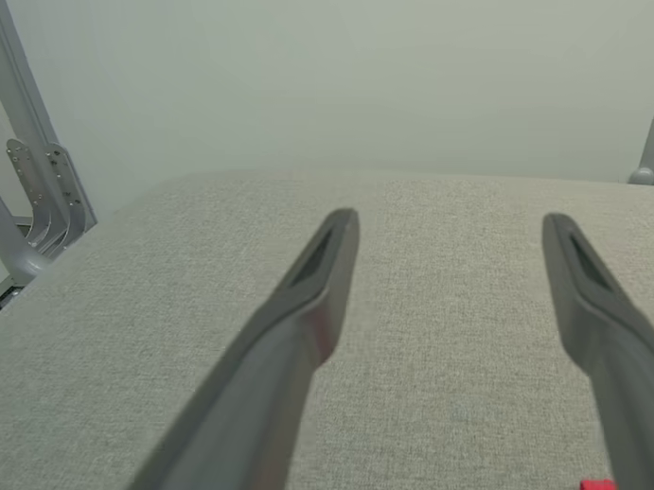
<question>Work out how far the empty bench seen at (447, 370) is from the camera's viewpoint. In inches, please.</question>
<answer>9.7</answer>
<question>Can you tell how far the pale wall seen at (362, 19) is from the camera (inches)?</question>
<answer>23.8</answer>
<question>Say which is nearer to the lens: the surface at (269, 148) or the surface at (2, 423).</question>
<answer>surface at (2, 423)</answer>
